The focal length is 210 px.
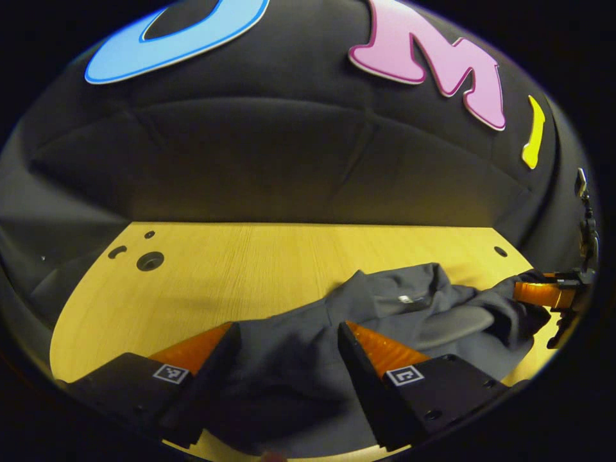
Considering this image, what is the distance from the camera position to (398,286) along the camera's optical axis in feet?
0.905

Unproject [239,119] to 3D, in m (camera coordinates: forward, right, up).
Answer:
(0.218, -0.084, 0.165)

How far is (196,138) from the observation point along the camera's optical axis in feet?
0.746

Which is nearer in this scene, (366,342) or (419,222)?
(366,342)

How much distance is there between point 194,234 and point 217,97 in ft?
0.913

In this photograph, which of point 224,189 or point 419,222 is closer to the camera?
point 224,189

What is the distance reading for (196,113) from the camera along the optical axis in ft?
0.642

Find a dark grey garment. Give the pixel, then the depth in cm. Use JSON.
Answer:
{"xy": [413, 308], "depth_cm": 24.3}

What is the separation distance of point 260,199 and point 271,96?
190 mm

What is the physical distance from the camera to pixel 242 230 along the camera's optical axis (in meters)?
0.378

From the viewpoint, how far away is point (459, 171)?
0.307m

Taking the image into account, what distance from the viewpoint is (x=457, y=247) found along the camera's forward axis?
41.2 cm

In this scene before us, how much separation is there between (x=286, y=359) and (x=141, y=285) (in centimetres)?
24.8

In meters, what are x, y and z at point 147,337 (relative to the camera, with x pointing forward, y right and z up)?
(0.163, -0.197, -0.151)

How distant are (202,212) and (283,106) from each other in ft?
0.831

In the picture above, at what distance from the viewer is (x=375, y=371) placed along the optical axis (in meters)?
0.075

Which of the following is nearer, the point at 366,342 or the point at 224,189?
the point at 366,342

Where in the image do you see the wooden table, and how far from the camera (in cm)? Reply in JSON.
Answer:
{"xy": [240, 256], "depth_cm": 31.7}

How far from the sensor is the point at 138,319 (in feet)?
0.593
